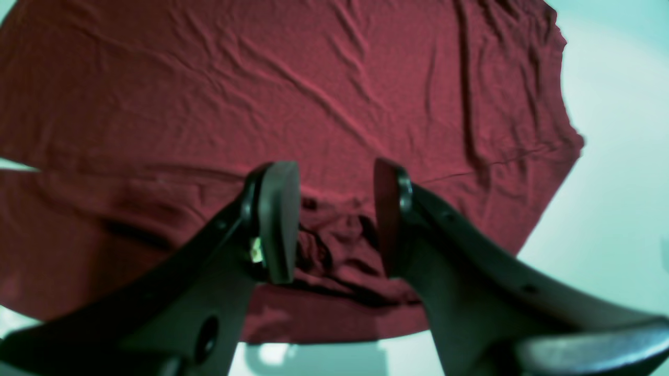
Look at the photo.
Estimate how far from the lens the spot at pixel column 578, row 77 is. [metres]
About 0.368 m from the camera.
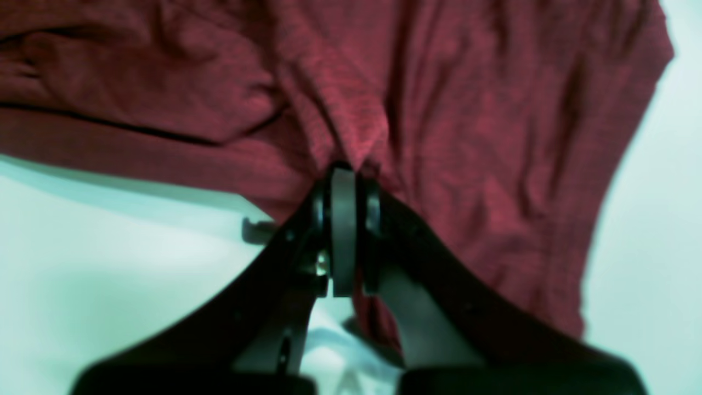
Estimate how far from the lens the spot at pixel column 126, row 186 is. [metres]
About 0.155 m from the camera.
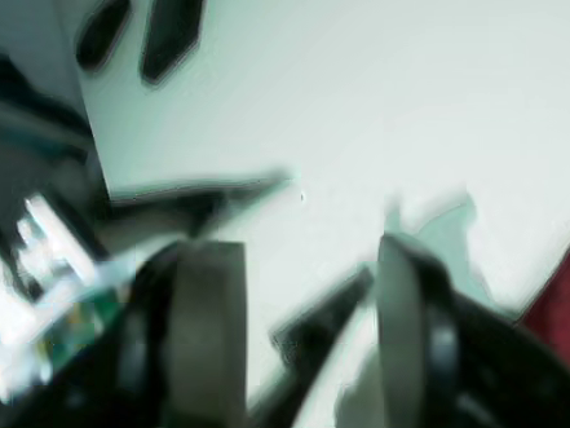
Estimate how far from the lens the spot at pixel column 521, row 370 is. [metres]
About 0.080 m from the camera.
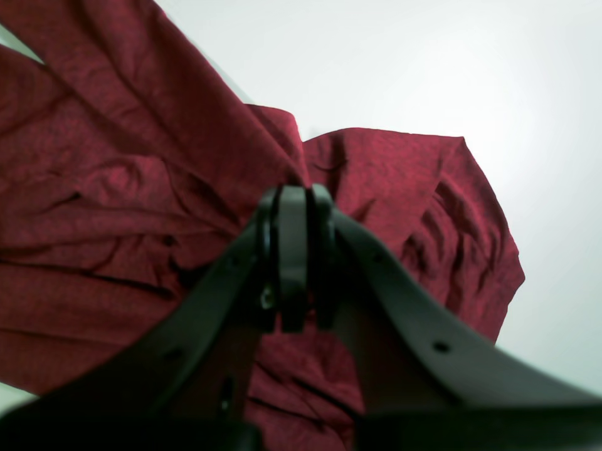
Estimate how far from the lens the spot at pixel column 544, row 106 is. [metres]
About 0.260 m from the camera.
